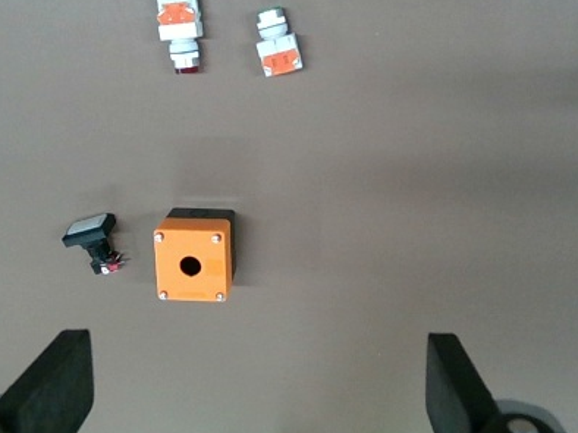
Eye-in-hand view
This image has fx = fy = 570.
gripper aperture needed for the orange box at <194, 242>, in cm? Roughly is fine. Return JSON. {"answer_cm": 8}
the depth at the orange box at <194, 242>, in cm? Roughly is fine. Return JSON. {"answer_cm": 56}
